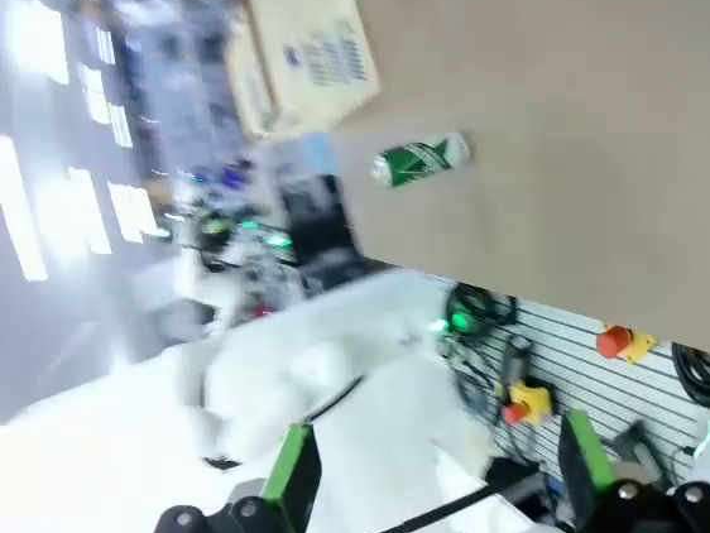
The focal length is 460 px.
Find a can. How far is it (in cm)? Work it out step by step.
Location: (399, 166)
Edges: (415, 143), (426, 176)
Span in pixels = sqrt((426 - 415)^2 + (176 - 143)^2) = 35 px
Actual span ≈ 4.7 cm
Depth = focal length * actual span / span in pixels = 460 * 4.7 / 35 = 61.8 cm
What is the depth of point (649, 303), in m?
0.41
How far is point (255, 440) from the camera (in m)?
0.88
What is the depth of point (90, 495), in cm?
157.2
